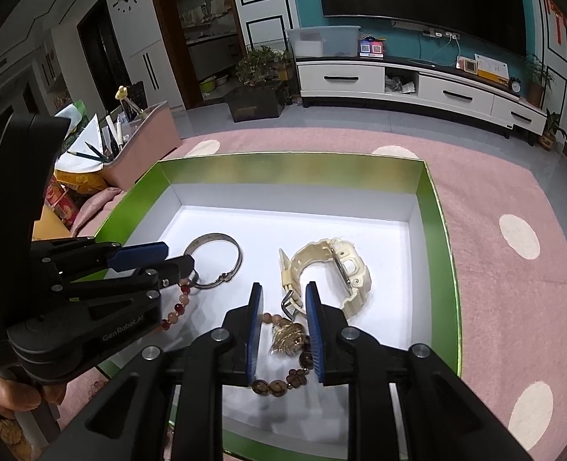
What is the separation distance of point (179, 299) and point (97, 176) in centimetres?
36.9

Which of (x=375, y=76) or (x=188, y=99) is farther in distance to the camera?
(x=188, y=99)

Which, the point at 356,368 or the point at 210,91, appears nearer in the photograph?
the point at 356,368

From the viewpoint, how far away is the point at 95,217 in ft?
1.085

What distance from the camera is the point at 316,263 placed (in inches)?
7.86

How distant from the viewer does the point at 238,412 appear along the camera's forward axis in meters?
0.126

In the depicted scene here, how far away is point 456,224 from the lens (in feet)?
0.650

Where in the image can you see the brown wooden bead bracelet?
[280, 384]

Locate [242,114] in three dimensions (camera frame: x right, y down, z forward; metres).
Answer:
(-0.301, -0.852, 1.569)

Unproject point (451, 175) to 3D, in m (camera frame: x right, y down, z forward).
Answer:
(0.222, -0.072, 0.247)

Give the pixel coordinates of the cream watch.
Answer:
[339,276]

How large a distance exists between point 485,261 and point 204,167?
300 millimetres

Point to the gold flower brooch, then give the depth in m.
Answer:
(287,338), 0.152 m

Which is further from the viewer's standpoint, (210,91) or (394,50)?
(210,91)

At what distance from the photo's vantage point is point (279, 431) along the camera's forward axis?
0.114 meters

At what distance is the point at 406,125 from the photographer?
1.245m

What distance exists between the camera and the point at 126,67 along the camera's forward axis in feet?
6.235

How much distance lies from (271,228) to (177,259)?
10.3 cm

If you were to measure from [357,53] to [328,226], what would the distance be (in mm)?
1586

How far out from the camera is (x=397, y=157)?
0.164m
